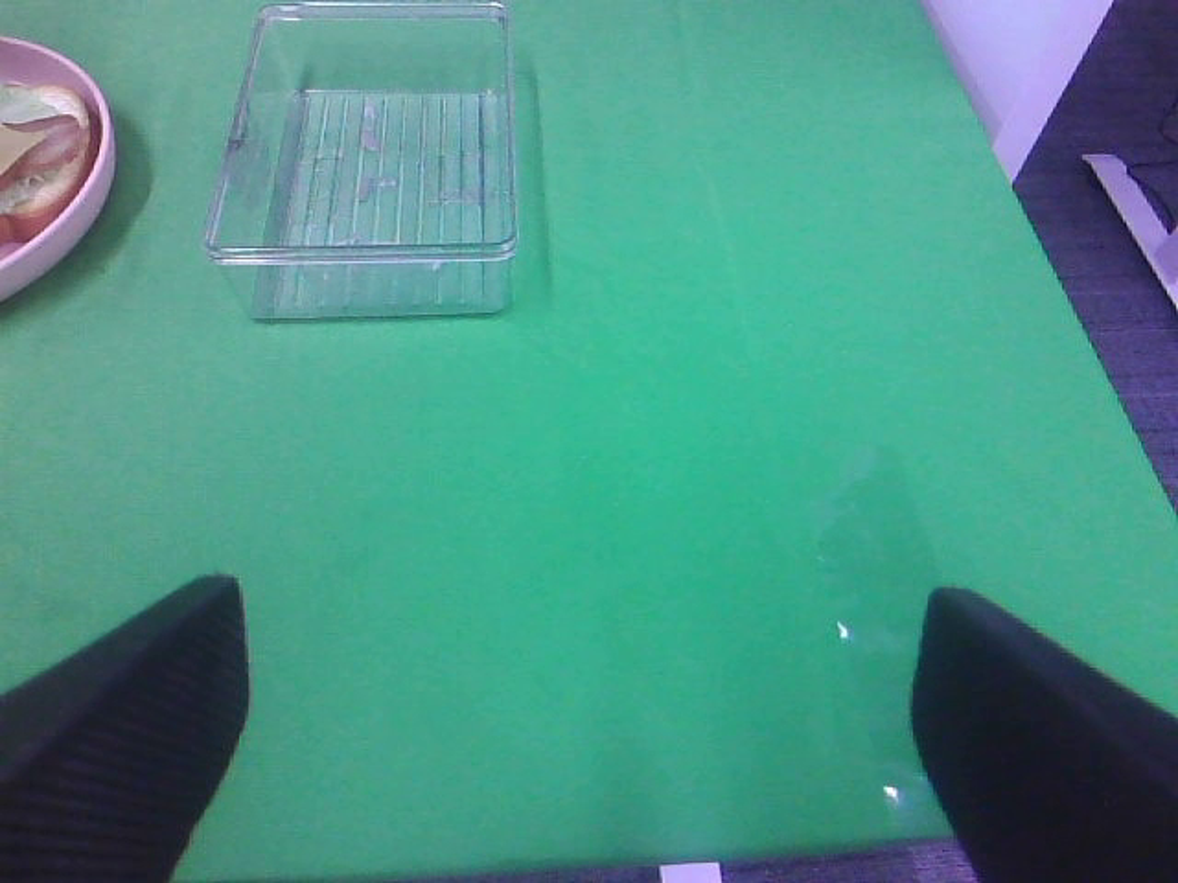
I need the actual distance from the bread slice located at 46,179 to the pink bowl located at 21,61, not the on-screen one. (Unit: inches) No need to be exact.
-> 4 in
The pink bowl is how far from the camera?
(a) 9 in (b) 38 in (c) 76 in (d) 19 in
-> d
